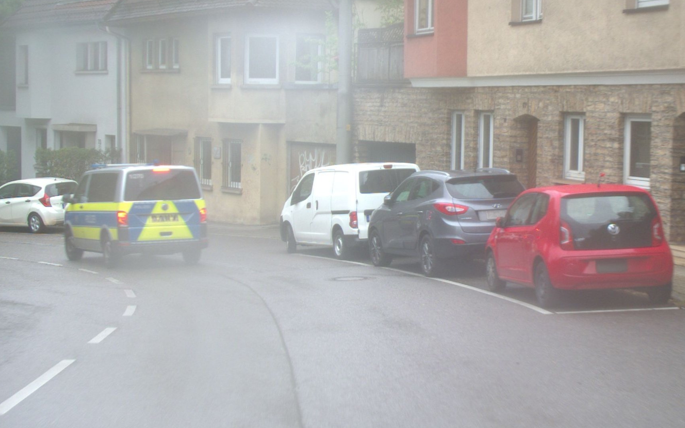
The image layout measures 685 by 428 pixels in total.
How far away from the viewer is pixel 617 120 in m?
23.3

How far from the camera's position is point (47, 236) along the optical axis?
118 ft

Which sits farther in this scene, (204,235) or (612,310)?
(204,235)

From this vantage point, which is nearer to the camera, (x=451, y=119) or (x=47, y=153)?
(x=451, y=119)

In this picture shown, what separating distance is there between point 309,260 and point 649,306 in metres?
10.3

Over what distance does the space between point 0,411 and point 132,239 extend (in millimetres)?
16052

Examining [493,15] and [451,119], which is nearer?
[493,15]

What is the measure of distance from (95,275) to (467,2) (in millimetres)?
9604

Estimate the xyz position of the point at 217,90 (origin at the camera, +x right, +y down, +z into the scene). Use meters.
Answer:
(-3.56, -3.48, 39.01)

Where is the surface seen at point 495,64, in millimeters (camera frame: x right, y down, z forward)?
(3099, -3000, 27693)

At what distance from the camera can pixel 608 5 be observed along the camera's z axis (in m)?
23.1

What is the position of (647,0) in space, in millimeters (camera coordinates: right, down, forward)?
(4942, -3448, 22175)

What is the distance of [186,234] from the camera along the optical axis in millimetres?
25579

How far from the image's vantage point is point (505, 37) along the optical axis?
89.2ft

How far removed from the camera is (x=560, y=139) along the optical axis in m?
25.4

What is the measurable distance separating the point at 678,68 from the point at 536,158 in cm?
596

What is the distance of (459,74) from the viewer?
28.7m

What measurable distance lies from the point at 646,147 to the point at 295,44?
15136mm

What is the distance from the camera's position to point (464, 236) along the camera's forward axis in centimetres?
2096

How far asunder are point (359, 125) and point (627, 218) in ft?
54.5

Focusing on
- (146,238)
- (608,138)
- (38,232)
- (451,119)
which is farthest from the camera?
(38,232)

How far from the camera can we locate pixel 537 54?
25779 millimetres

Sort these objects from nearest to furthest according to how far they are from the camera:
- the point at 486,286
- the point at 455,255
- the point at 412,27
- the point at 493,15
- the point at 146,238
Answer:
the point at 486,286 → the point at 455,255 → the point at 146,238 → the point at 493,15 → the point at 412,27
